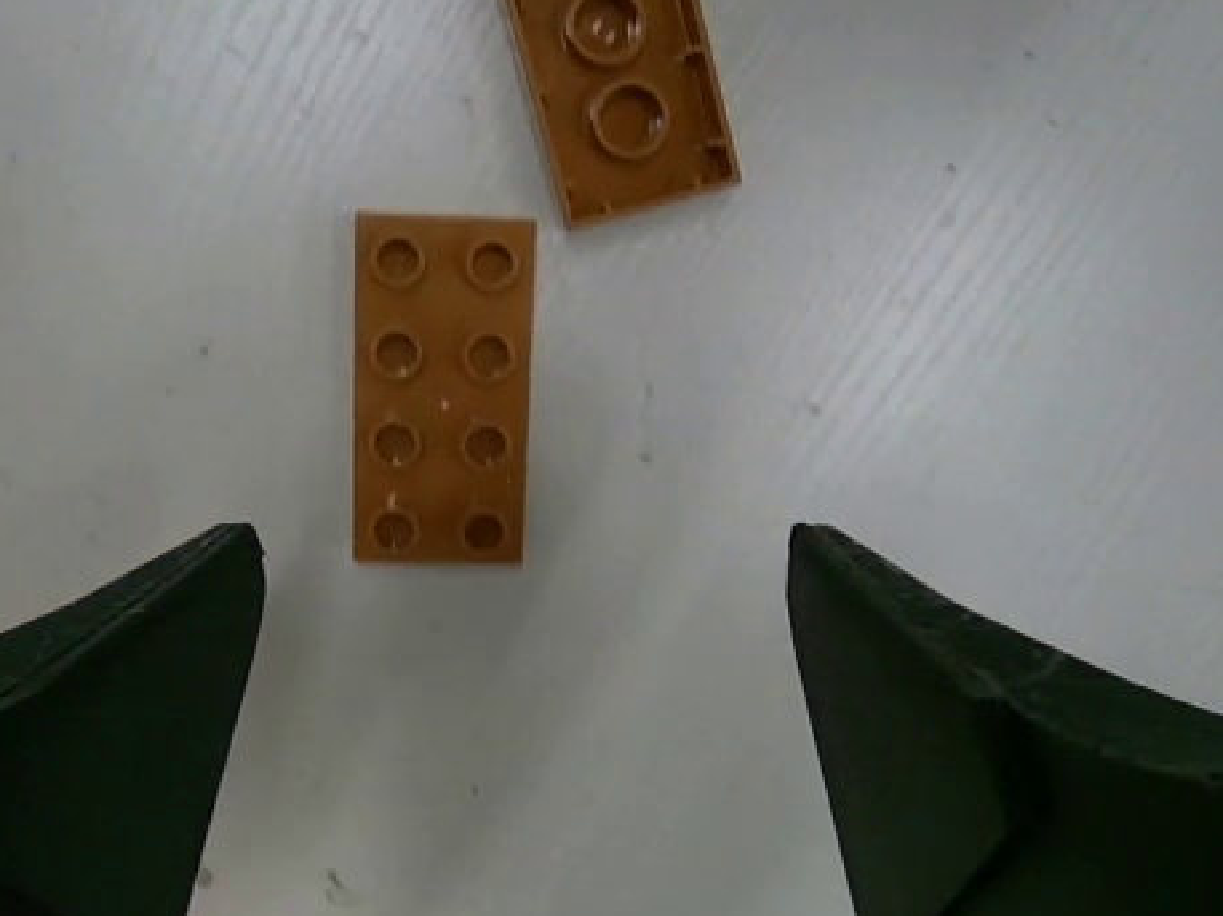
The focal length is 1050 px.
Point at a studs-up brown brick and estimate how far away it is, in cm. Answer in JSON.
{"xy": [439, 284], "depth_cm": 18.1}
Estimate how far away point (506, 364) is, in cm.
18.5
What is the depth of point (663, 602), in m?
0.208
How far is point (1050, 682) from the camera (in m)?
0.087
